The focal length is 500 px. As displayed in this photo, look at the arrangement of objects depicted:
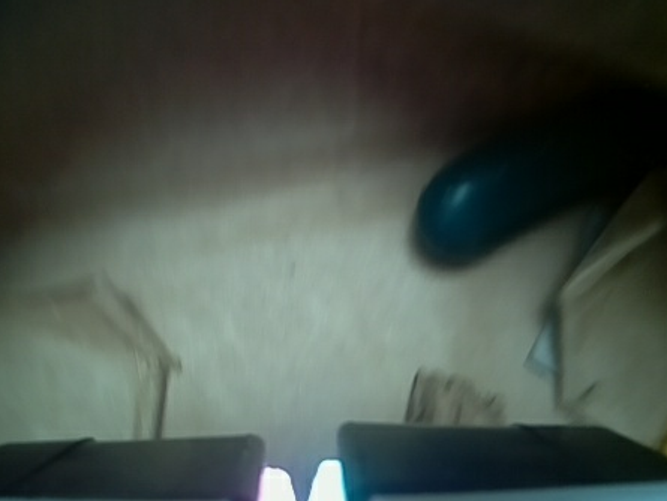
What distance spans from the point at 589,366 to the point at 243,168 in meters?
0.106

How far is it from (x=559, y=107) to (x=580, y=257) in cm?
4.0

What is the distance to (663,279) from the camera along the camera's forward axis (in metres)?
0.137

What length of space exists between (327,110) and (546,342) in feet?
0.276

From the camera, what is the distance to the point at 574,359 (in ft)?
0.434

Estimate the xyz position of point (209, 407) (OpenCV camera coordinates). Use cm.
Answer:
(-3.2, 4.1, 12.4)

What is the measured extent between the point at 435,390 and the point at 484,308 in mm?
27

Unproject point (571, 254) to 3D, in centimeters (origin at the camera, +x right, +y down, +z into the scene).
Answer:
(6.5, 0.1, 14.0)

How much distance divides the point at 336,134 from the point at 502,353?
0.240 ft

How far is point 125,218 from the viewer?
5.19 inches

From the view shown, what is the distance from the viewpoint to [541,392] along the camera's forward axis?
131 mm

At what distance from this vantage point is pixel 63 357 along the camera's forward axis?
12.4cm

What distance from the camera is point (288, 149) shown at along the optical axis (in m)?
0.135

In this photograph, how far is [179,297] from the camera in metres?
0.132

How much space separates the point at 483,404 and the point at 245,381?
62 mm

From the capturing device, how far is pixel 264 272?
5.35 inches

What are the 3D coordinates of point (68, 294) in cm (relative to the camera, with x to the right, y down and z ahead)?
(-7.3, 1.2, 12.8)

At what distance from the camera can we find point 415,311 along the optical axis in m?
0.136
